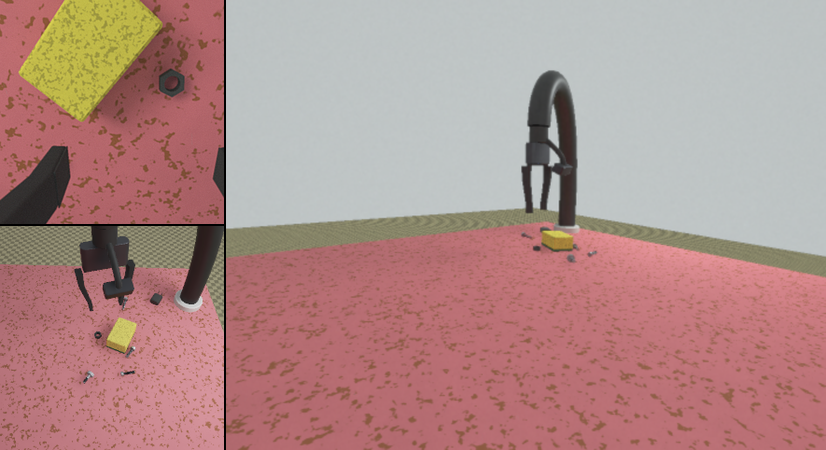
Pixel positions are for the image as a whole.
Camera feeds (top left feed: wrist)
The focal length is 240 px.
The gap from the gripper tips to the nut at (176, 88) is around 10 cm.
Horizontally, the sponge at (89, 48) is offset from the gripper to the left.
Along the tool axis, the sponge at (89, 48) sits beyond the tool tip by 6 cm.
